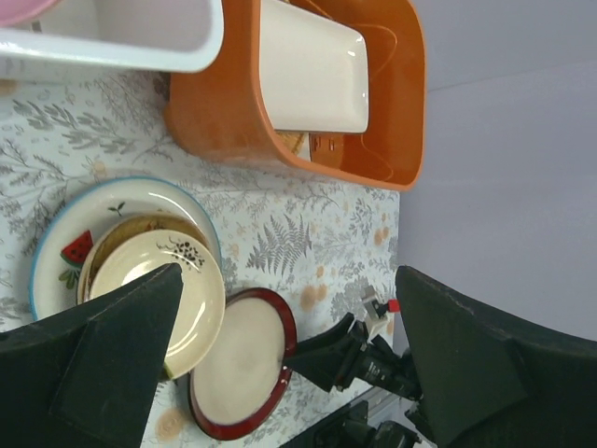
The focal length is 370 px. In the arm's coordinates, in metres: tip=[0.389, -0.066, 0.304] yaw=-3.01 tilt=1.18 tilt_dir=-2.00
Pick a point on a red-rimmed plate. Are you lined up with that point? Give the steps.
Red-rimmed plate: pixel (239, 383)
Going straight down, the gripper lands at: (48, 251)
Gap right in the picture ≈ 0.247 m
Gap up in the picture ≈ -0.195 m
Picture right, in the arm's axes = (cos(yaw), sin(yaw)) = (cos(-3.01), sin(-3.01)) = (-0.991, -0.131)
Picture up, in the arm's axes = (-sin(yaw), cos(yaw)) = (0.131, -0.991)
Move = gap right × picture right + gap up × picture up = 0.247 × (-0.991, -0.131) + (-0.195) × (0.131, -0.991) = (-0.270, 0.161) m
Target = tip + move = (0.389, -0.066) + (-0.270, 0.161) = (0.119, 0.095) m
Length of the move = √((-0.270)² + 0.161²) = 0.314 m
Lined up (within 0.02 m)? 0.314 ≥ 0.02, so no
